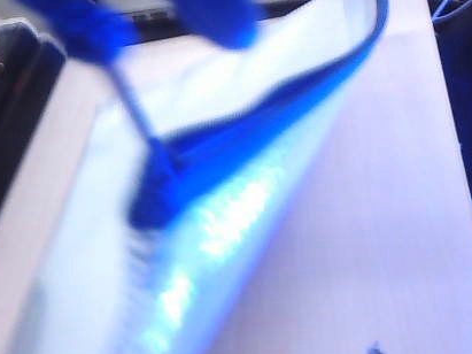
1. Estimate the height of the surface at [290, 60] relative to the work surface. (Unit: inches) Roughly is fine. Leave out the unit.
0
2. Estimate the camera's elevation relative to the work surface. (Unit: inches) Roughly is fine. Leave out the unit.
10
